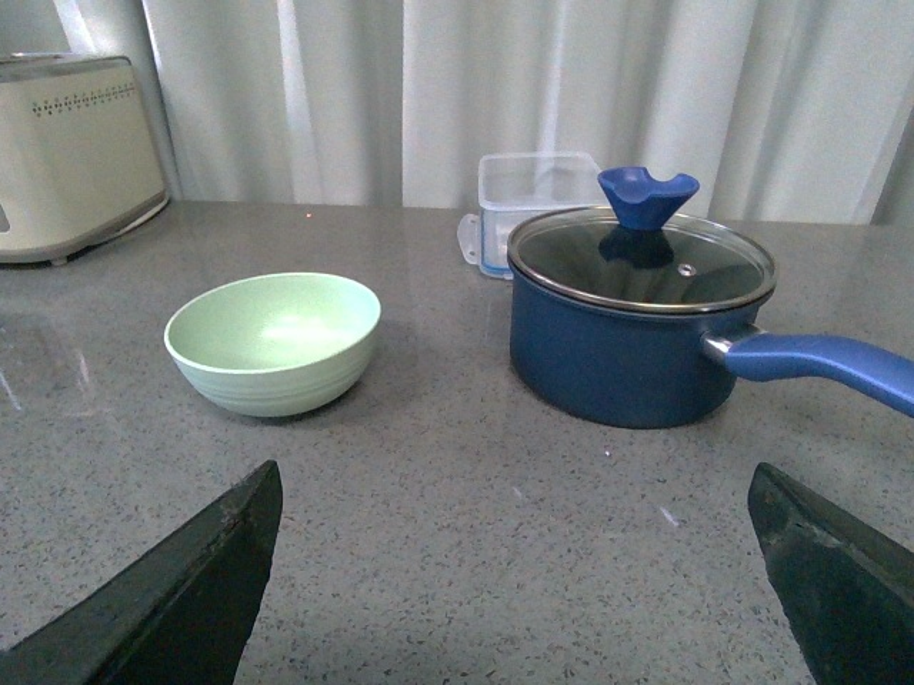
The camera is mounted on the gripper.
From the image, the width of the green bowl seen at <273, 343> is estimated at 123 millimetres.
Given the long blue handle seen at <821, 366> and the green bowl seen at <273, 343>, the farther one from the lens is the green bowl.
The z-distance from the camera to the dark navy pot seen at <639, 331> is 311 millimetres.
